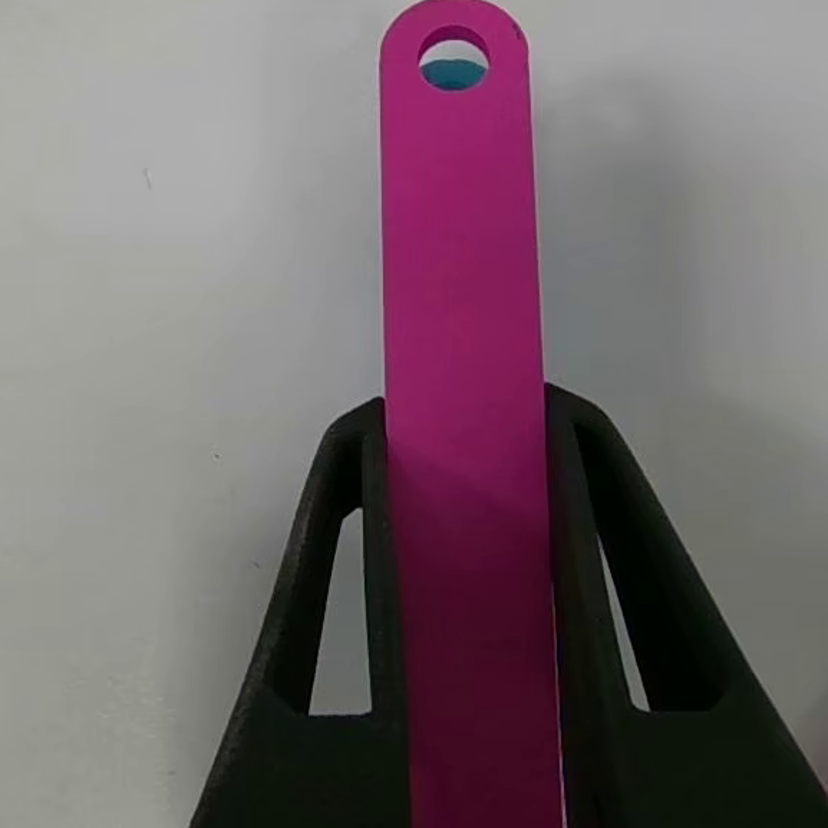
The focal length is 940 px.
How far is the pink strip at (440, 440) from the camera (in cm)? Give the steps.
Physical size ≈ 2.1 cm
Endpoints: (383, 443), (545, 435)
Size in pixels = √((545 − 383)² + (443 − 435)²) = 162 px
Depth = focal length × physical size ÷ size in pixels = 940 × 2.1 ÷ 162 = 12.2 cm
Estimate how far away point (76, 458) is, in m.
0.153
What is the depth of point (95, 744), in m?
0.145
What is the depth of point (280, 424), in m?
0.150
